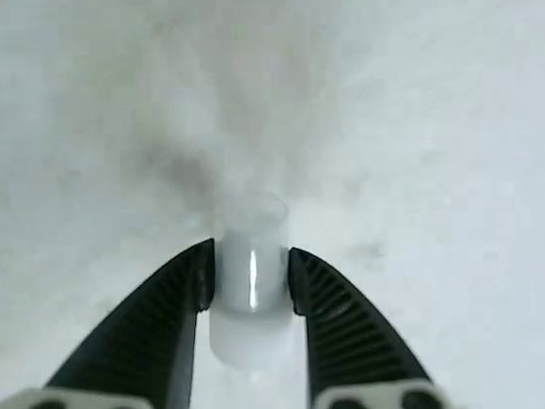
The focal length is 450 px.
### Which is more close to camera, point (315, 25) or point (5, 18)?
Going with point (5, 18).

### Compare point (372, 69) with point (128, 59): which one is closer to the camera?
Point (128, 59), by the look of it.

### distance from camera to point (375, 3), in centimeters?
Looks like 14.4 centimetres.

